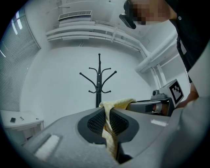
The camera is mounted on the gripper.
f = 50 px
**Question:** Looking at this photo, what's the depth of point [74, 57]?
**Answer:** approx. 1009 mm

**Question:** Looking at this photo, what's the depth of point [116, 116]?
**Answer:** approx. 77 mm

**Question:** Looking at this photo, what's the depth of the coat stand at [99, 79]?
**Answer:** approx. 506 mm

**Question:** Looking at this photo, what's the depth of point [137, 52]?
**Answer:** approx. 1503 mm

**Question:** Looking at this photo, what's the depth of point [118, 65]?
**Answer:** approx. 1176 mm

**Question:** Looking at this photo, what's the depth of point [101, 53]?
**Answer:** approx. 1210 mm

